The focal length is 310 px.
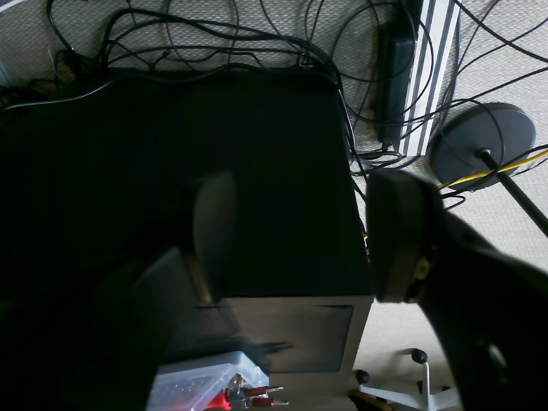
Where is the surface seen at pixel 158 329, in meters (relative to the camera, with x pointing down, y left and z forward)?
(0.031, 0.028, 0.080)

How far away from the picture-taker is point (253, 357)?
329 mm

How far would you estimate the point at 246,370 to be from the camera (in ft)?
1.037

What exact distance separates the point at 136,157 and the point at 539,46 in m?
0.705

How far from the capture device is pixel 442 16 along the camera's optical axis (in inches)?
18.65

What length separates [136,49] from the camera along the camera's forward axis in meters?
0.595

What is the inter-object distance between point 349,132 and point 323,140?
27.1 cm

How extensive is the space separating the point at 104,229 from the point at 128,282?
0.268 metres

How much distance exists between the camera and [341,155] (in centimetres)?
36.3

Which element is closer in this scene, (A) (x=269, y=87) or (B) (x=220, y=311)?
(B) (x=220, y=311)

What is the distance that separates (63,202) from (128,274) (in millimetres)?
323

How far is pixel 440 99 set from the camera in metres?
0.589

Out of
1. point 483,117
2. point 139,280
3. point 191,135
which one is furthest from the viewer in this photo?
point 483,117

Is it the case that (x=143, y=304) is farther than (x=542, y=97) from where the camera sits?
No

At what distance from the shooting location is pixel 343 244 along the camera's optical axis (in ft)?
0.874

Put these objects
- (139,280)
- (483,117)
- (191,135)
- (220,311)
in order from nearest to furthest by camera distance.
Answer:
1. (139,280)
2. (220,311)
3. (191,135)
4. (483,117)

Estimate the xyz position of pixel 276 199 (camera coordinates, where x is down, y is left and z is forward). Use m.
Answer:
(-0.006, -0.003, 0.315)

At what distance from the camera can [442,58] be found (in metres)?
0.518

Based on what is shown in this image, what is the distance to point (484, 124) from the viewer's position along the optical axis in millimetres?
616

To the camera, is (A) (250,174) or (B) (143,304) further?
(A) (250,174)

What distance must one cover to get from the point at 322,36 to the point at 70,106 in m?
0.423

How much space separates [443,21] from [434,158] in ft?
0.954

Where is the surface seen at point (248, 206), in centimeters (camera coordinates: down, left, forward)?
(0.1, 2.4, 31.1)
